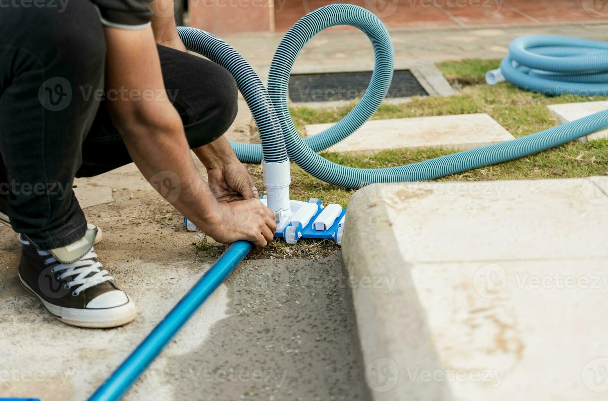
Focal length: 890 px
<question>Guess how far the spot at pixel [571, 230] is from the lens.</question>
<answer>62.7 inches</answer>
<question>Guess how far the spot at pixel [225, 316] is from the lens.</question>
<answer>64.6 inches</answer>
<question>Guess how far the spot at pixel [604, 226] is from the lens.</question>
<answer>63.1 inches</answer>
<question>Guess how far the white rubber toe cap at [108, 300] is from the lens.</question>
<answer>63.0 inches</answer>
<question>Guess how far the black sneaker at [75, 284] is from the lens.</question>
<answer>63.5 inches</answer>
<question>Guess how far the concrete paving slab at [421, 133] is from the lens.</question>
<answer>99.8 inches</answer>
